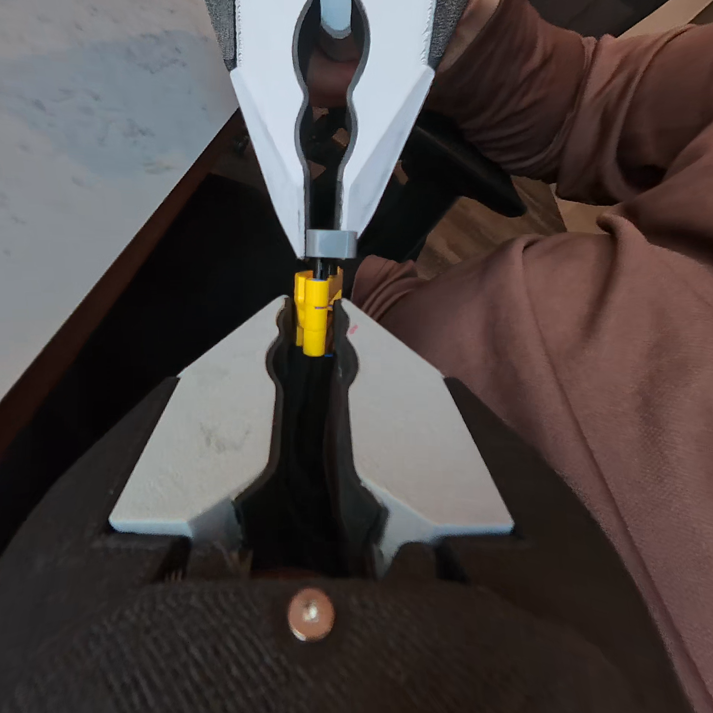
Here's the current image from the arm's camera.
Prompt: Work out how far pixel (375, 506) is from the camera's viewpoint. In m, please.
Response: 0.070 m

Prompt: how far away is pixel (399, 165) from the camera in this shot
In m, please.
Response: 0.434 m

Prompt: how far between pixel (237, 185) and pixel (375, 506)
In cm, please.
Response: 22.0 cm

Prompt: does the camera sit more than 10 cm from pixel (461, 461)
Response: No

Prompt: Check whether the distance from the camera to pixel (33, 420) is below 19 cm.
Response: Yes

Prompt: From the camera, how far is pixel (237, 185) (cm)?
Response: 23.0 cm

